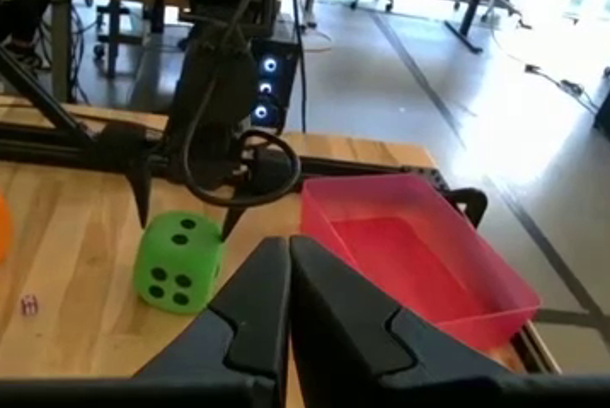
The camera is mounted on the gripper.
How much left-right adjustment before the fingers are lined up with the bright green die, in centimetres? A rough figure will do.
8 cm left
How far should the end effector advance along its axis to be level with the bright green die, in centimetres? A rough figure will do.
Approximately 38 cm
